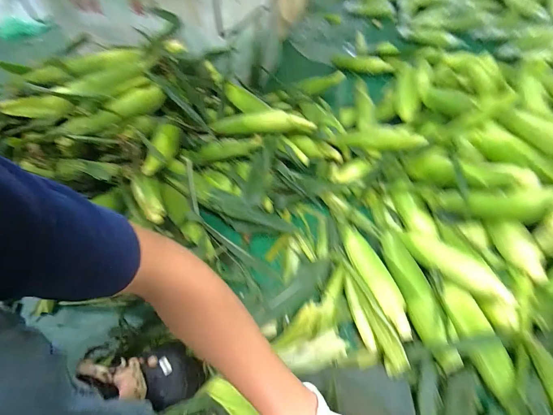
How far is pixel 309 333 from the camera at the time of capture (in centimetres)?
47.2

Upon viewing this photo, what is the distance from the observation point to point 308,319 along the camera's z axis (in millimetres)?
479

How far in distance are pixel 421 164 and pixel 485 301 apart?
28.6 cm

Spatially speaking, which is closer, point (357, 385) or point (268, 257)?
point (357, 385)

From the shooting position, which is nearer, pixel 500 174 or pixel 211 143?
pixel 500 174

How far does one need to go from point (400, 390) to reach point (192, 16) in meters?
0.858

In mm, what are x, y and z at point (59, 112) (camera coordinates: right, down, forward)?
(-443, -194, 580)

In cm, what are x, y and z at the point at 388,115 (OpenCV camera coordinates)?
(33.0, -27.0, 84.1)

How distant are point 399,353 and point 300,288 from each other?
0.185 meters

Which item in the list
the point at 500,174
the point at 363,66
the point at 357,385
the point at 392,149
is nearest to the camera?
the point at 357,385

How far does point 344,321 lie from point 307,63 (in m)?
0.991

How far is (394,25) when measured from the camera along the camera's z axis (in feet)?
4.365

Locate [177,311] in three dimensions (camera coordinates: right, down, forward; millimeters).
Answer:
(-97, 102, 281)

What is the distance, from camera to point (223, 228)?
662mm

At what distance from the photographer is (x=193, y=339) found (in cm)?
28.5

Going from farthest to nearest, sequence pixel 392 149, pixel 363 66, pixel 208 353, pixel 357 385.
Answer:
pixel 363 66 → pixel 392 149 → pixel 357 385 → pixel 208 353

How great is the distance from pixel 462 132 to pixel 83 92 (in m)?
0.790

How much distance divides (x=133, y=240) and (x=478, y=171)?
58.6 cm

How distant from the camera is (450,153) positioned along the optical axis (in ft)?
1.899

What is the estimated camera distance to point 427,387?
418 mm

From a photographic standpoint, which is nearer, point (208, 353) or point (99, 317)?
point (208, 353)

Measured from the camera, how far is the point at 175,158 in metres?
0.687

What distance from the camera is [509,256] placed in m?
0.489
